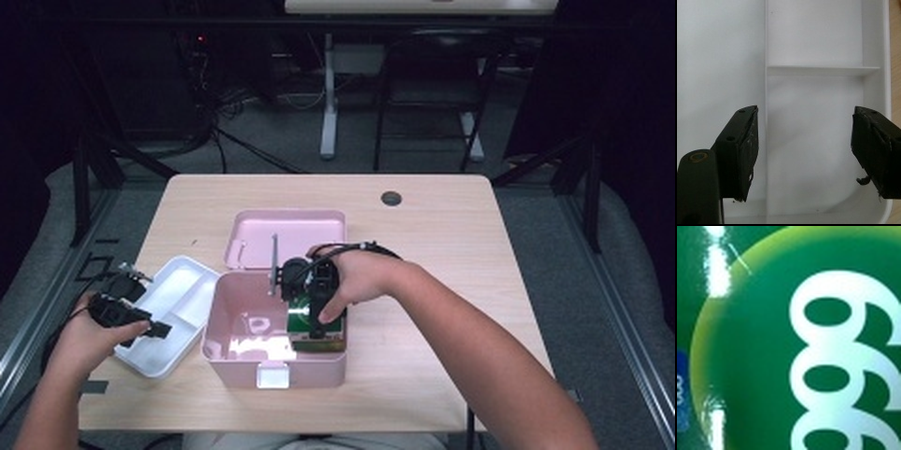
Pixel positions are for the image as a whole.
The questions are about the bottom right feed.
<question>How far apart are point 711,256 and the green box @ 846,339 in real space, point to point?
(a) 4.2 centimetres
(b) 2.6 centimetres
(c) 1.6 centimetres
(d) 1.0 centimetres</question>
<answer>b</answer>
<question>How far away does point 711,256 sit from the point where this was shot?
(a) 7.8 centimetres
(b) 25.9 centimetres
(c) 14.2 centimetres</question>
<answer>a</answer>
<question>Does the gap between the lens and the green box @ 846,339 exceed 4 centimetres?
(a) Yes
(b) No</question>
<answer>a</answer>
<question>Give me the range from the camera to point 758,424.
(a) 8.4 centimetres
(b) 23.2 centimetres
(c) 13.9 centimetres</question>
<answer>a</answer>
